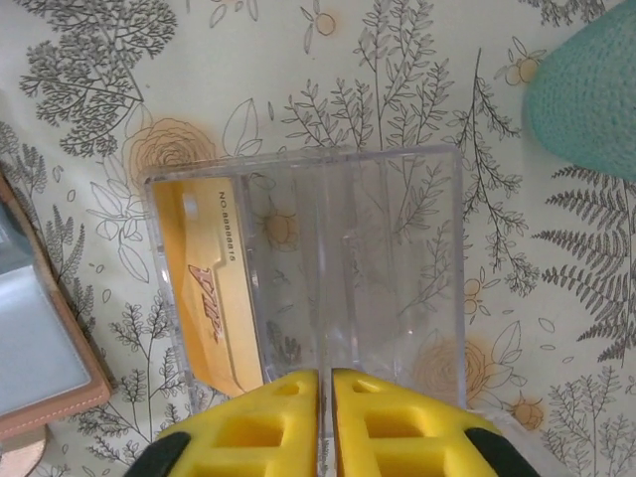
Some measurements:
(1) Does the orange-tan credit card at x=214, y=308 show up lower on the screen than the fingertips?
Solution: no
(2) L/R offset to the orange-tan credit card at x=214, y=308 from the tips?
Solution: 1.7 in left
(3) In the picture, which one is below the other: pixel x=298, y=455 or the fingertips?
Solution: pixel x=298, y=455
